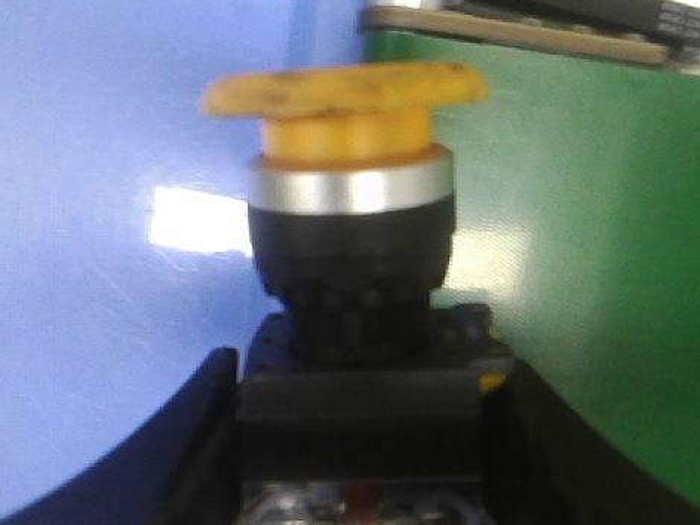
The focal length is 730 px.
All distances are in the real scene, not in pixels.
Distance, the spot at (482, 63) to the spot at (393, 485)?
roughly 123mm
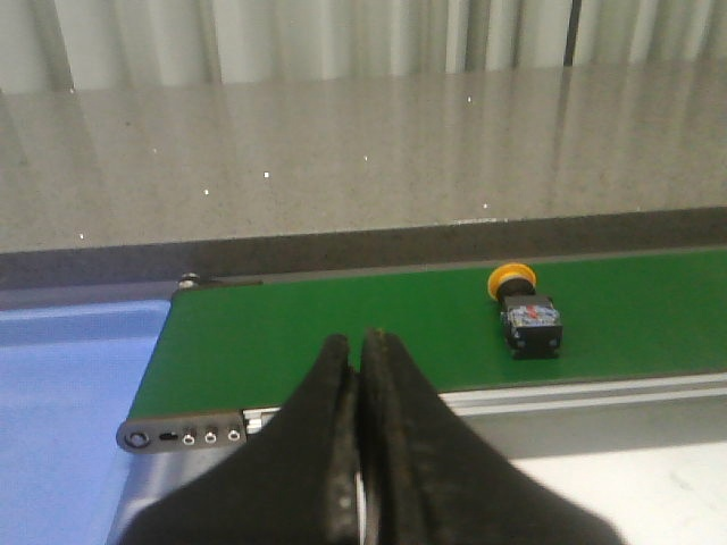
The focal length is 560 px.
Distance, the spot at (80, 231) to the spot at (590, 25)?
roughly 1003mm
